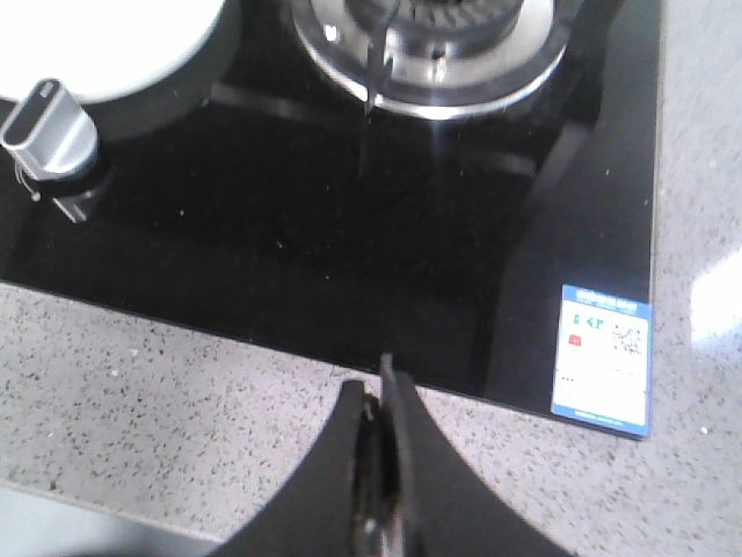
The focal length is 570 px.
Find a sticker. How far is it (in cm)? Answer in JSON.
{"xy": [603, 355], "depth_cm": 28.3}
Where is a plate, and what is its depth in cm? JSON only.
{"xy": [93, 35], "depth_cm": 33.6}
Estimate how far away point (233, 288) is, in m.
0.28
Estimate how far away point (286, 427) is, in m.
0.27
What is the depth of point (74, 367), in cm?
26.8
